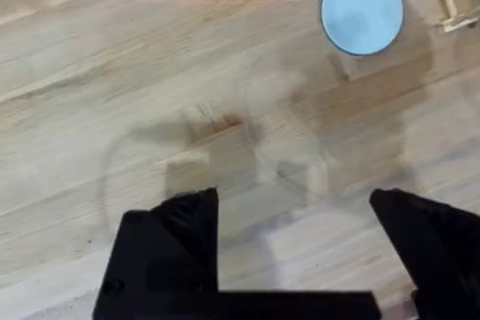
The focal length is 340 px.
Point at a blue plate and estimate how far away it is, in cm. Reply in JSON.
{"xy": [362, 22], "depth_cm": 47.0}
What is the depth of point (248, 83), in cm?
46.8
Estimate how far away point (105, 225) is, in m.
0.461
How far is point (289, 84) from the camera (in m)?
0.472
